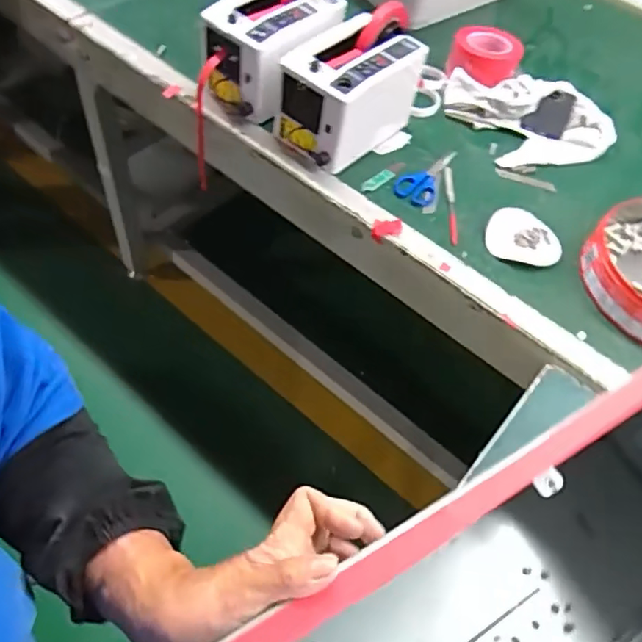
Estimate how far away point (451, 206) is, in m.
0.910
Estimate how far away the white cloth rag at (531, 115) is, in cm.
104.1
